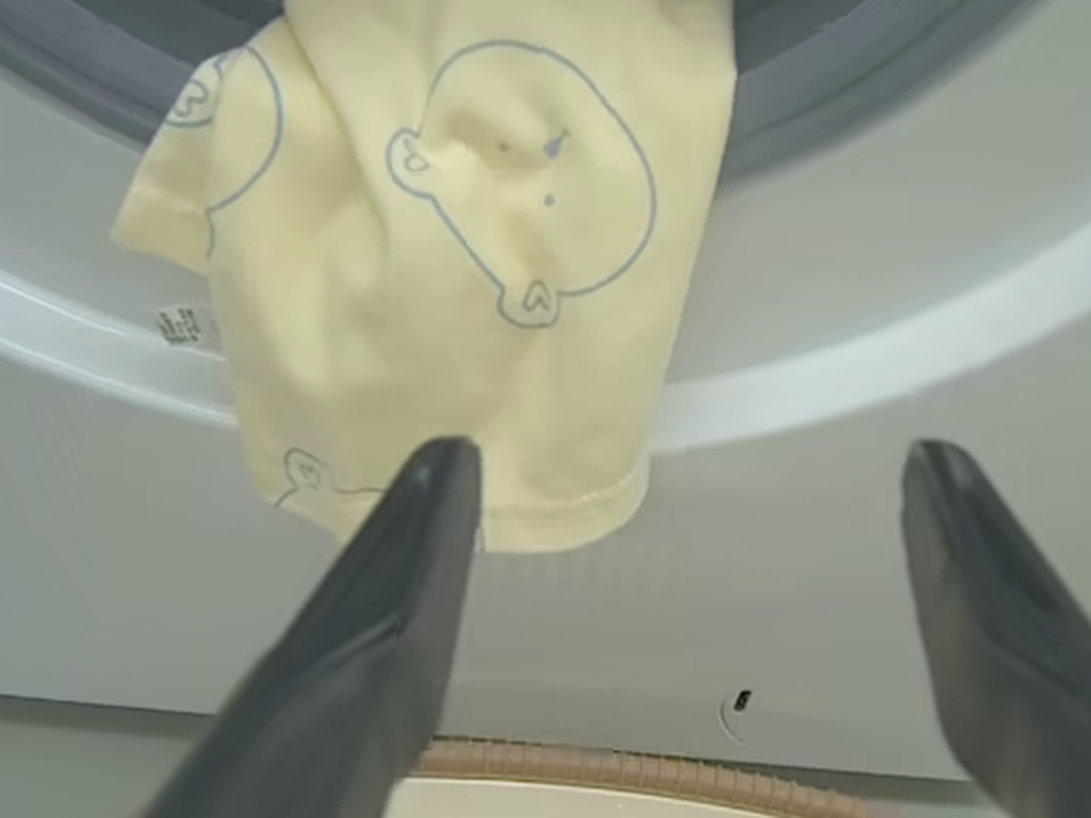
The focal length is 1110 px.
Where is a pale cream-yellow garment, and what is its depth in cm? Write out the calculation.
Location: (429, 170)
Opposite edges: (182, 95), (710, 189)
Span in pixels = √((710 - 182)² + (189 - 95)²) = 536 px
Actual span ≈ 13.5 cm
Depth = focal length · actual span / span in pixels = 1110 · 13.5 / 536 = 28.0 cm
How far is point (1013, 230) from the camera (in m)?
0.305
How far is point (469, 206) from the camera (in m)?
0.282
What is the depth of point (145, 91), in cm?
27.9
